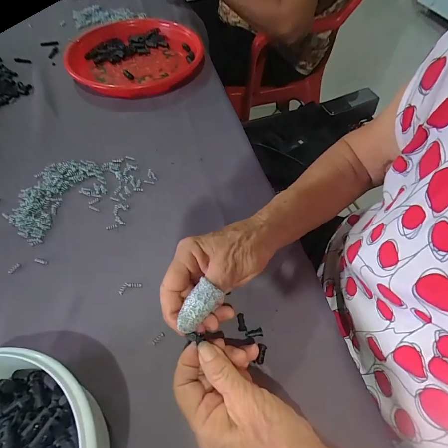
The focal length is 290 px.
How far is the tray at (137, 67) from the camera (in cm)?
55.2
